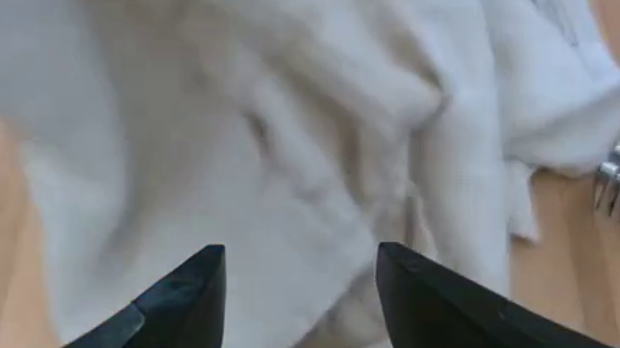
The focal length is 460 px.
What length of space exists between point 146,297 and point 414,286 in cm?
4.9

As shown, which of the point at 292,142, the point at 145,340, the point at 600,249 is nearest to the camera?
the point at 145,340

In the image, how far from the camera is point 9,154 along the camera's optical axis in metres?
0.275

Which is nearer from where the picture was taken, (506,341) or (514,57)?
(506,341)

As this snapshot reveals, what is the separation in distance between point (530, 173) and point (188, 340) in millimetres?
241

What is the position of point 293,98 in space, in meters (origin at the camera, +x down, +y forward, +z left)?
(-0.029, 0.180, 0.007)

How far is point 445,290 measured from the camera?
81 millimetres

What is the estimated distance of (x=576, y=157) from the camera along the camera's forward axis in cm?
26.6

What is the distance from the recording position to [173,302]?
0.232 feet

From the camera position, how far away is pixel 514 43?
0.931ft

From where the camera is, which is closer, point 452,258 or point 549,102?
point 452,258

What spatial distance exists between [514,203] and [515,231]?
15 mm

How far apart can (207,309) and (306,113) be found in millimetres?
113

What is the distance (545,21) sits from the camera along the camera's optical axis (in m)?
0.295

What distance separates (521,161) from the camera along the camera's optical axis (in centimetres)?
26.6

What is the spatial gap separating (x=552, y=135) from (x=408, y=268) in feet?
0.707

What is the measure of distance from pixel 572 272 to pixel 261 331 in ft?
0.547

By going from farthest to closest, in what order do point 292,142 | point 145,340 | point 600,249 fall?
point 600,249 > point 292,142 > point 145,340

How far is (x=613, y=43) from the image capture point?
0.970 feet

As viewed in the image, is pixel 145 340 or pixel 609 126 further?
pixel 609 126

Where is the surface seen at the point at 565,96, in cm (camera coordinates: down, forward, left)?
(-4.3, 27.7, -14.3)

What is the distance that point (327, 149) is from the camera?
0.606 feet

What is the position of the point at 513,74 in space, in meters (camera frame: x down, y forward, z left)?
(-0.057, 0.278, -0.116)
